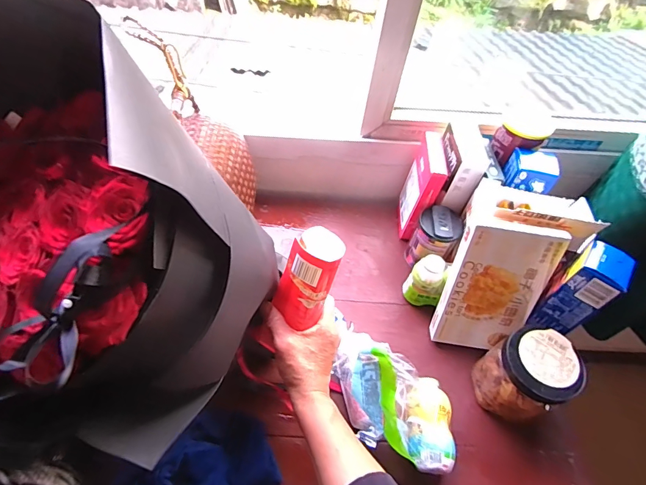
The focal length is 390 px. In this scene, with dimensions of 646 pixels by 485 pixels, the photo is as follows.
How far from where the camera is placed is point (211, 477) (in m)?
0.440

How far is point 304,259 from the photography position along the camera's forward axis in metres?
0.392

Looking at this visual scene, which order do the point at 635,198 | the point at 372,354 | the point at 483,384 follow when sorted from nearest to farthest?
the point at 372,354 → the point at 483,384 → the point at 635,198

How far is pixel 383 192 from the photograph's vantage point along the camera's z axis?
721 millimetres

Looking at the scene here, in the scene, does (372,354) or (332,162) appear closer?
(372,354)

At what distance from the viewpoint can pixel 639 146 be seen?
600mm

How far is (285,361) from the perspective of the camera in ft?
1.369

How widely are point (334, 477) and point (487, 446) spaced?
267 millimetres

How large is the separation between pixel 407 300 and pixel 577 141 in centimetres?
39.5

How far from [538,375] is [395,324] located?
0.202m

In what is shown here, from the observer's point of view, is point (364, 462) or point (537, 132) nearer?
point (364, 462)

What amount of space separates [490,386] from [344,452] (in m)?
0.245

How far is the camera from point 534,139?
57.1 centimetres

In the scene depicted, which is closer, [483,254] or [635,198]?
[483,254]

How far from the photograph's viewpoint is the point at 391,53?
542 mm

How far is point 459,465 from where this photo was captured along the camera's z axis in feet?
1.681

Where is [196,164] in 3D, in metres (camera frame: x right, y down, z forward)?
(-0.088, -0.054, 0.269)

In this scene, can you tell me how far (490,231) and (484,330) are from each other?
6.55 inches

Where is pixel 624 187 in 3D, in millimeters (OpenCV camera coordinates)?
(450, -82, 604)

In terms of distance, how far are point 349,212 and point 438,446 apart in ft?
1.317

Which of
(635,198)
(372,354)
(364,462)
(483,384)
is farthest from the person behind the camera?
(635,198)

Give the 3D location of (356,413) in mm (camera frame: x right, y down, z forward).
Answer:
(42, 215, 496)

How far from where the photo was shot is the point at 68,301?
20.9 centimetres
